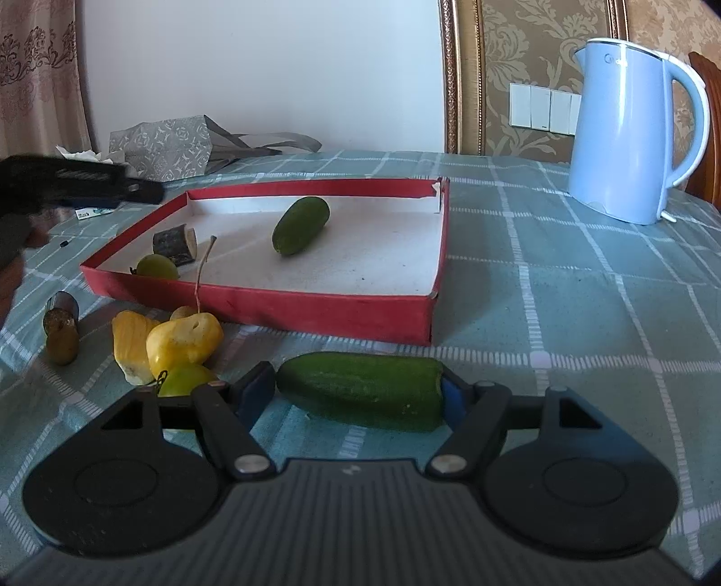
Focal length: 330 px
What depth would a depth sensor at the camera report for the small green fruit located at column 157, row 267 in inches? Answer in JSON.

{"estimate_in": 9.1}

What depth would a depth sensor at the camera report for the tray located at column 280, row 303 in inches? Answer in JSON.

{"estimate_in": 7.3}

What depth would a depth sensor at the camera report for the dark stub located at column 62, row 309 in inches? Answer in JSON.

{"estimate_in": 7.8}

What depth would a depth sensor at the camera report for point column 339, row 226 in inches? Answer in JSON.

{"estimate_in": 12.4}

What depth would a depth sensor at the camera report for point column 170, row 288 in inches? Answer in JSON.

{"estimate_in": 8.2}

